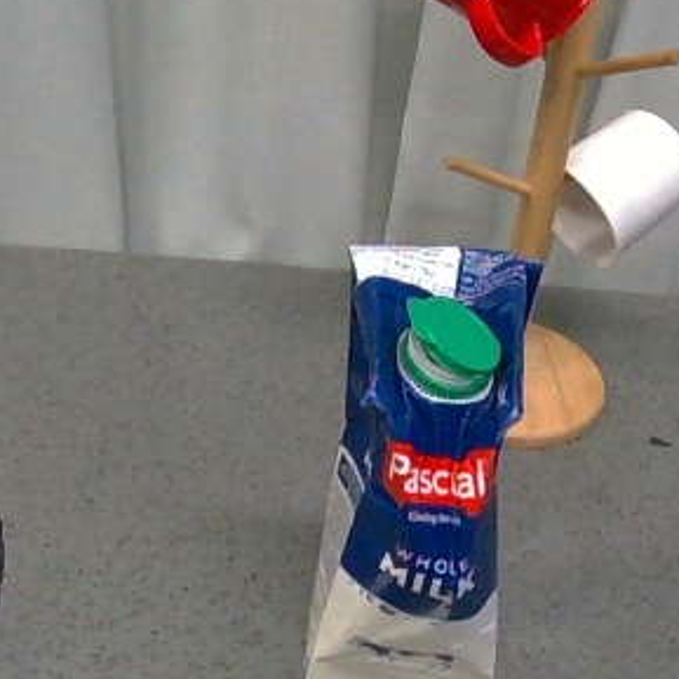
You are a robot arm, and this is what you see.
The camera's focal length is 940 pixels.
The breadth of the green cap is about 3.0 centimetres.
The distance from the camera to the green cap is 28.8 centimetres.
